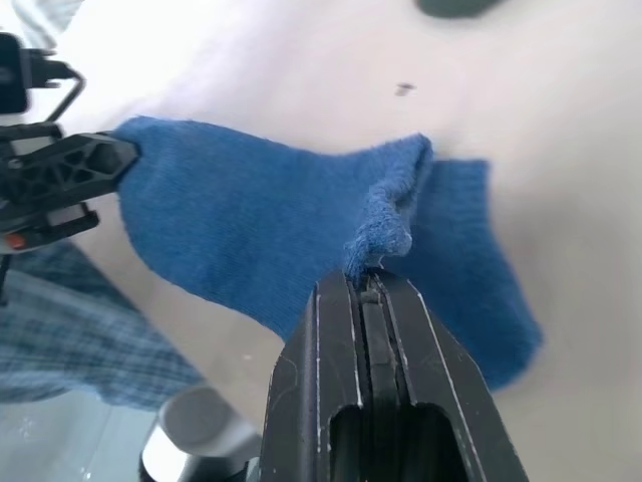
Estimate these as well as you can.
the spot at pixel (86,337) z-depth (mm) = 406
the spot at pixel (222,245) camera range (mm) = 159
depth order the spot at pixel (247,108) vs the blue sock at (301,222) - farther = spot at pixel (247,108)
